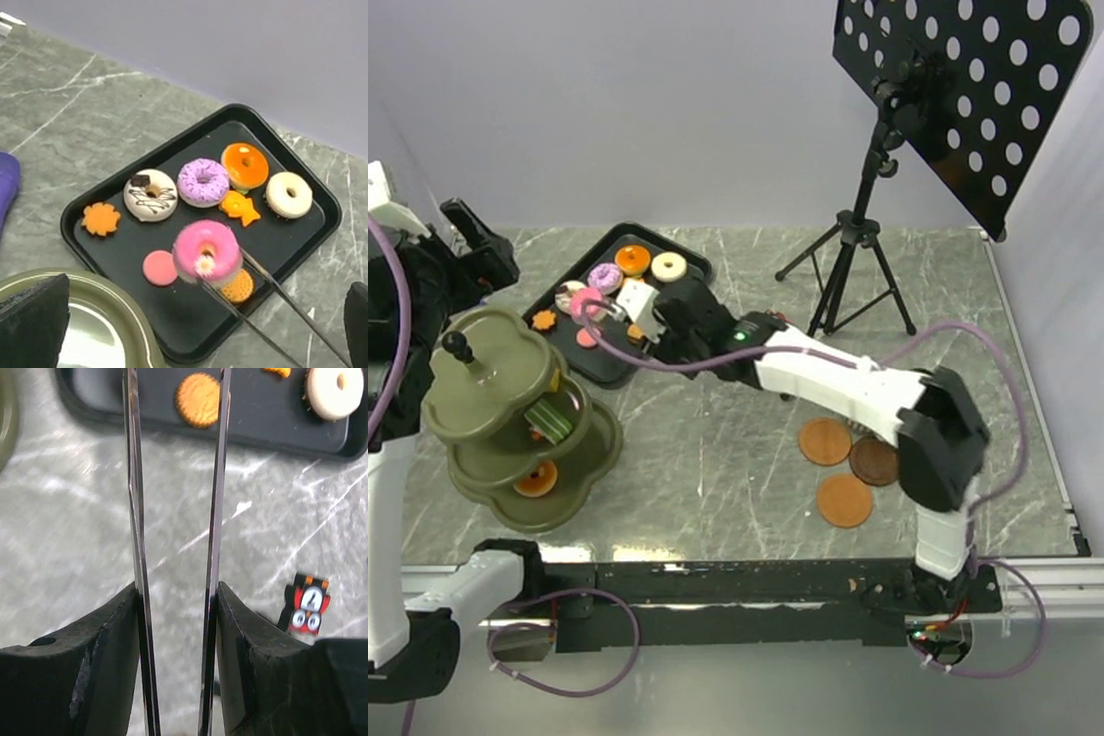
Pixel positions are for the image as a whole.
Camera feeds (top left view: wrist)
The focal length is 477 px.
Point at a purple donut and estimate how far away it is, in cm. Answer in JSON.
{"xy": [202, 180], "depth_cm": 62.3}
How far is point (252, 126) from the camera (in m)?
0.719
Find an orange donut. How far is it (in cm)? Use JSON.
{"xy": [244, 164], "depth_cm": 66.1}
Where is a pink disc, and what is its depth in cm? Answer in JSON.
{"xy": [159, 267], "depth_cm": 58.5}
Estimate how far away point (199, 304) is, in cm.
59.0
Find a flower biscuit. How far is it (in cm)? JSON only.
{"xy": [100, 219], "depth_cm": 57.2}
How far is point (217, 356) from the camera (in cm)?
57.3
